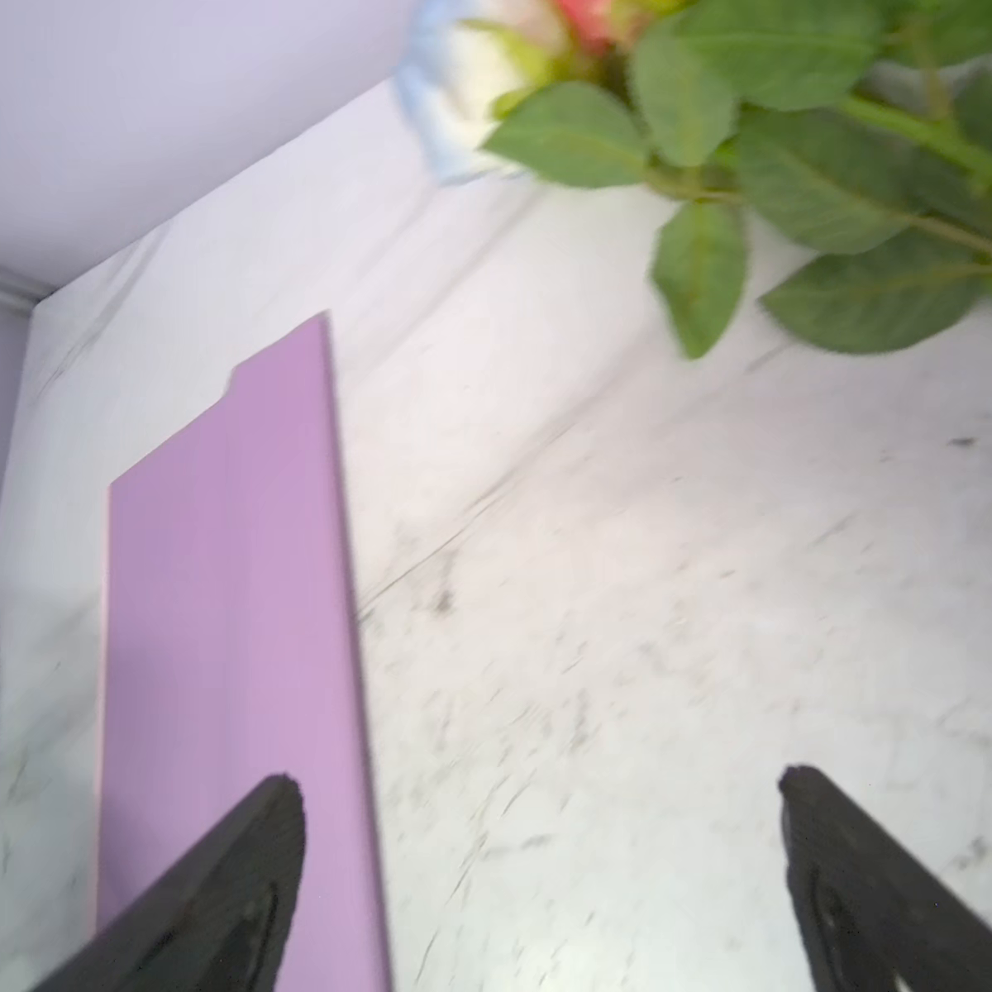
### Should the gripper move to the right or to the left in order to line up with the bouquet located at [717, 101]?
right

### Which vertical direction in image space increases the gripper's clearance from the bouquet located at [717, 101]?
down

